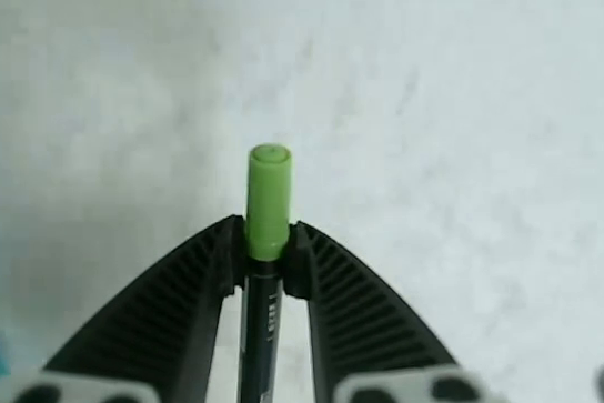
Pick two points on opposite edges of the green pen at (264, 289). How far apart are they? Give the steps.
Physical size: about 1.0 cm
Opposite edges: (245, 288), (281, 290)
Size in the image = sqrt((281 - 245)^2 + (290 - 288)^2) = 36 px
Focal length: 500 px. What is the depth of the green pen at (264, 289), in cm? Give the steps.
Distance from the camera = focal length * physical size / size in the image = 500 * 1.0 / 36 = 13.9 cm
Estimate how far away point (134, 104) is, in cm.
20.8
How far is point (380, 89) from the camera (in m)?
0.201
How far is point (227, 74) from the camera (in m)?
0.202
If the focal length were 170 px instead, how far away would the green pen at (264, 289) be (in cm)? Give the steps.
Distance from the camera = focal length * physical size / size in the image = 170 * 1.0 / 36 = 4.7 cm
